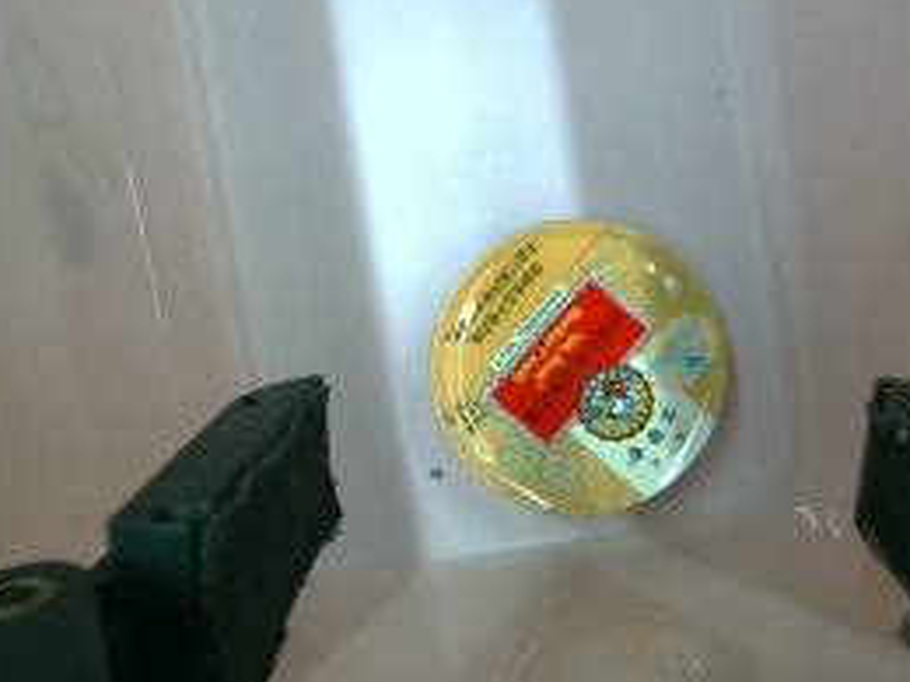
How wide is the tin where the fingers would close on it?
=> 2.7in wide.
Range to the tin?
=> The tin sits about 7.0in away.
